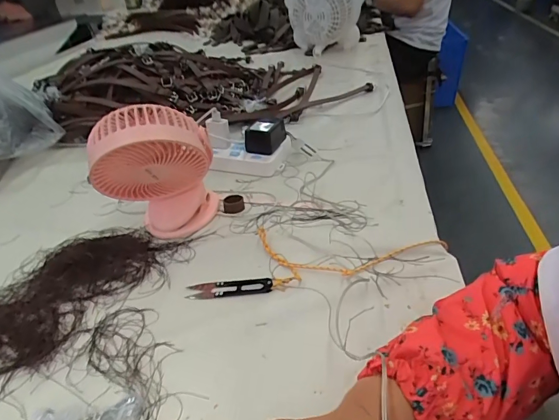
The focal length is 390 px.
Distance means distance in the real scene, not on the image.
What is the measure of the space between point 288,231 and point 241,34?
96.5cm

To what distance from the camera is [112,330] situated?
42.6cm

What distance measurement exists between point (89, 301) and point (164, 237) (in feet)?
0.403

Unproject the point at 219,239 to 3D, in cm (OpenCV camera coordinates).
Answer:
(-8.0, 3.9, 52.1)

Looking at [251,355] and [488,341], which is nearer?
[488,341]

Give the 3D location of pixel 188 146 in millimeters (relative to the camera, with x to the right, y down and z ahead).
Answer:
(-103, -72, 440)

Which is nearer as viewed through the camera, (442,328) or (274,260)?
(442,328)

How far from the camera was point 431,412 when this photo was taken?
283mm

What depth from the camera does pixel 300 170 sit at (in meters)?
0.664

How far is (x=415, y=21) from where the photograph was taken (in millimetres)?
1545

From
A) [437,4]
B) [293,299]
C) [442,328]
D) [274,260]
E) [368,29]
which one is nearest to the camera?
[442,328]

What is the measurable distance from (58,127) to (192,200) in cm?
38.0

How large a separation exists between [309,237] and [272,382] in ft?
0.645

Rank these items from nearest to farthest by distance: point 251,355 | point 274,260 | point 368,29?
1. point 251,355
2. point 274,260
3. point 368,29

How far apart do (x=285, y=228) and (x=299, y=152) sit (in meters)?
0.214

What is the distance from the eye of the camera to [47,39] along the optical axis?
49.22 inches

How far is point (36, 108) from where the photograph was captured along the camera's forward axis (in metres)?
0.712

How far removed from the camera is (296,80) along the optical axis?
0.969 m

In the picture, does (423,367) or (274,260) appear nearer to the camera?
(423,367)

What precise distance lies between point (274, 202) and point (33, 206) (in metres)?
0.376

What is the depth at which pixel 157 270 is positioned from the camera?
0.488m

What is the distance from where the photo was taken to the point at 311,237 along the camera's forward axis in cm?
51.7

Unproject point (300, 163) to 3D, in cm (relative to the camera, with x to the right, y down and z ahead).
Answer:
(3.7, -8.1, 68.5)
